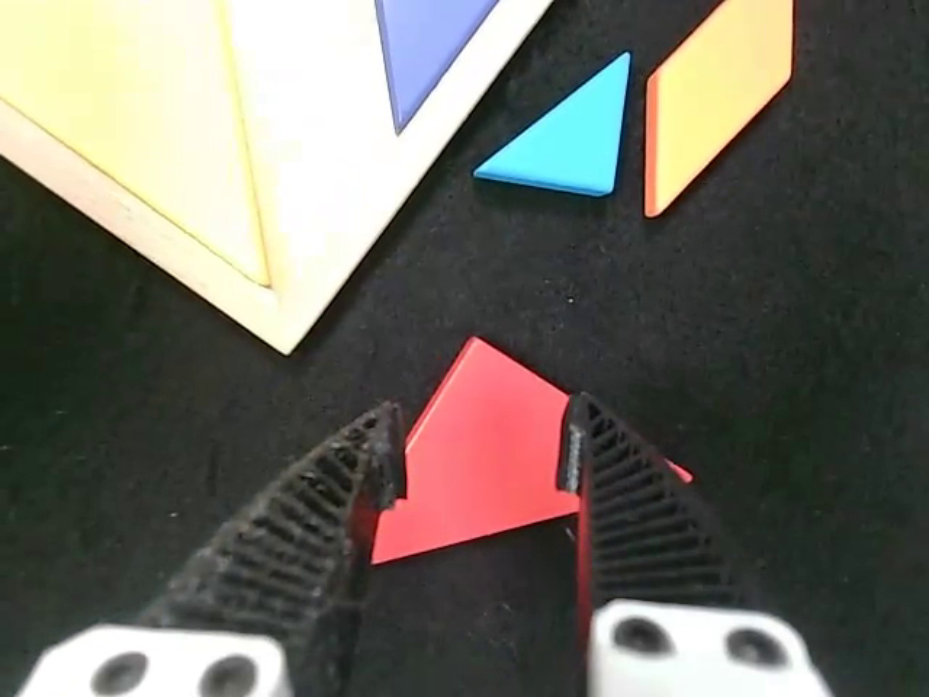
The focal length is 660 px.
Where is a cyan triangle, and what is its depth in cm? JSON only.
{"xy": [571, 137], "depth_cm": 16.0}
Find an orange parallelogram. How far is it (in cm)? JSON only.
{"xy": [717, 99], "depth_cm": 16.4}
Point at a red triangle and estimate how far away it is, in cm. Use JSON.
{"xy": [488, 479], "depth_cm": 16.6}
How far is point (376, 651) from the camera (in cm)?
17.2
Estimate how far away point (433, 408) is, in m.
0.163
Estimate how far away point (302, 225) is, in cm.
16.1
